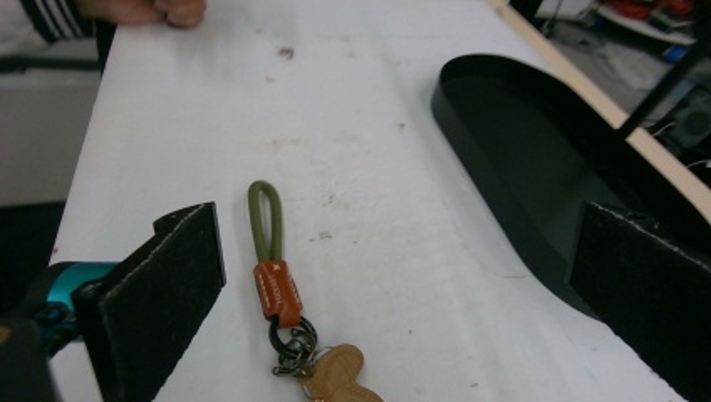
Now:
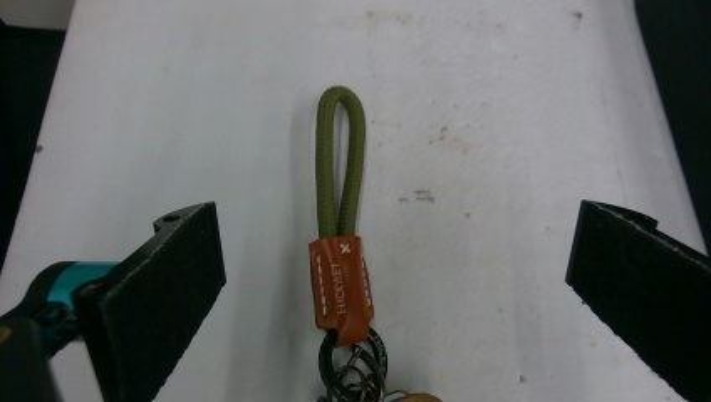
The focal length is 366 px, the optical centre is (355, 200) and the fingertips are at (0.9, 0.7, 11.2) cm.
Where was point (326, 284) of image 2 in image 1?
[267, 289]
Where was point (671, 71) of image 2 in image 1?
[458, 145]
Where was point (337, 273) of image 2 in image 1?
[273, 281]
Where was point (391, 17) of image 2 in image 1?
[288, 142]
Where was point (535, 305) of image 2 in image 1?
[409, 286]
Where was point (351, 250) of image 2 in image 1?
[280, 268]
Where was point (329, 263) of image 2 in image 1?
[267, 276]
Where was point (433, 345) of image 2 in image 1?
[347, 322]
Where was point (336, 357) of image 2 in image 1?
[281, 336]
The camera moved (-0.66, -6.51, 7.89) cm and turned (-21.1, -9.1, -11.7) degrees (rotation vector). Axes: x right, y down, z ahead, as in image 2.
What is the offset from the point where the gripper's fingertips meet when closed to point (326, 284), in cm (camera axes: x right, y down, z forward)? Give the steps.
Same point in image 1: (267, 289)
Lens distortion: small
Corrected for the turn = (267, 289) rotated by (21.1, 9.1, 11.7) degrees = (326, 139)
Disparity in y = 139 - 284 = -145 px
Pixels from centre = 139 - 200 = -61 px
Depth = (focal length * move down - pixels from centre * move ahead) / disparity = (366 * (-6.51) - (-61) * 7.89) / (-145) = (-2382.66 - (-481.29)) / (-145) = -1901.37 / (-145) = 13.1 cm
Right of the camera = (x - centre x) * depth / focal length = (326 - 355) * 13.1 / 366 = -1.0 cm
Down from the camera = (y - centre y) * depth / focal length = (284 - 200) * 13.1 / 366 = 3.0 cm
From the fingertips = (right, down, depth) - fingertips = (-1.0, 3.0, 13.1) - (0.9, 0.7, 11.2) = (-1.9, 2.3, 1.9) cm
Would the fingertips close on that exact spot? no
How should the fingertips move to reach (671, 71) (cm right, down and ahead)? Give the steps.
Same point in image 1: (458, 145)
Lens distortion: small
Corrected for the turn = (458, 145) rotated by (21.1, 9.1, 11.7) degrees = (570, 18)
Disparity in x = 570 - 671 = -101 px
Pixels from centre = 570 - 355 = 215 px
Depth = (focal length * move right - pixels from centre * move ahead) / disparity = (366 * (-0.66) - 215 * 7.89) / (-101) = (-241.56 - 1696.35) / (-101) = -1937.91 / (-101) = 19.2 cm
Right of the camera ~ 16.8 cm
Down from the camera ~ -6.9 cm
From the fingertips = (right, down, depth) - fingertips = (16.8, -6.9, 19.2) - (0.9, 0.7, 11.2) = (15.9, -7.6, 8.0) cm
Would the fingertips close on that exact spot? no
